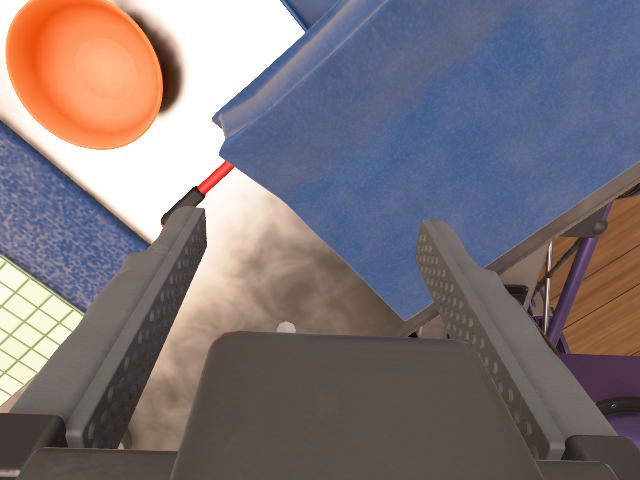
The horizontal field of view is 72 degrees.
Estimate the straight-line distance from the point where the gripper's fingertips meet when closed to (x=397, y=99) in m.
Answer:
0.196

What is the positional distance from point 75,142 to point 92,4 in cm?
10.1

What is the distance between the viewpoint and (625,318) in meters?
1.506

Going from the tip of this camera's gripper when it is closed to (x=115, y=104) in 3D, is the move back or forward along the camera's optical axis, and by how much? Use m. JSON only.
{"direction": "forward", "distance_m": 0.195}

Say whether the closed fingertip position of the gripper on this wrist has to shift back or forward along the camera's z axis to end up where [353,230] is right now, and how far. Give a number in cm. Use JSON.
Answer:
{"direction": "forward", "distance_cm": 21.2}

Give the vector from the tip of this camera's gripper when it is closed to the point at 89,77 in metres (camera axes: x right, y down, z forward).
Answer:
(-0.185, -0.129, 0.186)

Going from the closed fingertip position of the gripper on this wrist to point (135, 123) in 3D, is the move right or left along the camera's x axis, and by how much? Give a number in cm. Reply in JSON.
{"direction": "left", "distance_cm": 14.9}

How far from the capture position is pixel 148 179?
0.402 m

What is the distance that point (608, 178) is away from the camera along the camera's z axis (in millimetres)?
369

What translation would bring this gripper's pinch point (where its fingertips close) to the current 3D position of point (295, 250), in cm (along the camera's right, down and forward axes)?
(-2.2, 1.3, 27.2)

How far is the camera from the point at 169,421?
54.2cm

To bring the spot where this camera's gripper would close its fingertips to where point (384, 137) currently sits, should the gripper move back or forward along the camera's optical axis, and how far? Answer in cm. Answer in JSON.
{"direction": "forward", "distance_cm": 17.5}

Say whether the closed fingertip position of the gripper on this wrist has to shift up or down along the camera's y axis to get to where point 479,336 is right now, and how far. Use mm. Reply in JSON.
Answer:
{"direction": "down", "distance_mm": 27}

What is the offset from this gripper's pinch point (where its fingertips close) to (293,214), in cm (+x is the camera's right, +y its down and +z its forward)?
(-2.3, -2.2, 25.4)

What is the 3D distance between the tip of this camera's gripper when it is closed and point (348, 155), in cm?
19.4

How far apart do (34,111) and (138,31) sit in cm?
10.4

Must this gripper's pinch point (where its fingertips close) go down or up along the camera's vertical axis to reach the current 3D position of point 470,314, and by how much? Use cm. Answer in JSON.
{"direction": "down", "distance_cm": 2.2}

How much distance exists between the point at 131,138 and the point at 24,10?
0.104 metres

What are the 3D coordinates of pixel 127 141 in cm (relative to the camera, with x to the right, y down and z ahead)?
(-15.0, -7.7, 34.1)

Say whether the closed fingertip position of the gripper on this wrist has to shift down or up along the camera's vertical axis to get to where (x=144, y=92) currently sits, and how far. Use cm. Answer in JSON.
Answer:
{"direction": "up", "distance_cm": 11.8}
